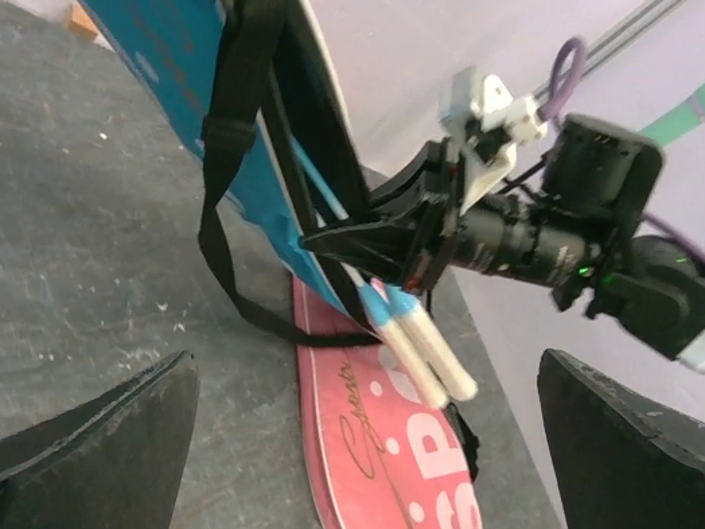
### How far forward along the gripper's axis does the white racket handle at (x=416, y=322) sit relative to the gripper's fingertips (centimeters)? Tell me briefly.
Something like 22.4 cm.

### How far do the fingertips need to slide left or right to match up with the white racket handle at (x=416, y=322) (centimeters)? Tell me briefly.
Looks like 3.8 cm to the right.

